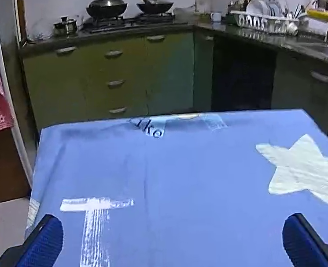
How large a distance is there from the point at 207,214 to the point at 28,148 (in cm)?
138.3

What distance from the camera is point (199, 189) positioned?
427mm

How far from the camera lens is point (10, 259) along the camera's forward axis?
75 millimetres

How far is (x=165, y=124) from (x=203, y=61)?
4.761 feet

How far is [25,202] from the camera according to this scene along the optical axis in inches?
55.41

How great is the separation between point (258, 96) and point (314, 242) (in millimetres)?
1472

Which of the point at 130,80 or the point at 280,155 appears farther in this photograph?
the point at 130,80

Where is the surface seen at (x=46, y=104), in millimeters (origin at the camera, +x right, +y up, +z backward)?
(-830, 206, -1772)

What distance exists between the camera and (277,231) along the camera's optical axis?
0.337m

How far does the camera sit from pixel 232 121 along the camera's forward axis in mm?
603

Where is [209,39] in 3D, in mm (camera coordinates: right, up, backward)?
(312, 651, -1788)

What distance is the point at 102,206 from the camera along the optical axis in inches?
15.62

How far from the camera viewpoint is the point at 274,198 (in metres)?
0.397

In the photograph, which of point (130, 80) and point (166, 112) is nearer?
point (130, 80)

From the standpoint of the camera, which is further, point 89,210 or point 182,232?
point 89,210

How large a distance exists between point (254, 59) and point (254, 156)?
41.87 inches

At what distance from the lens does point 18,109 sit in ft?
4.510
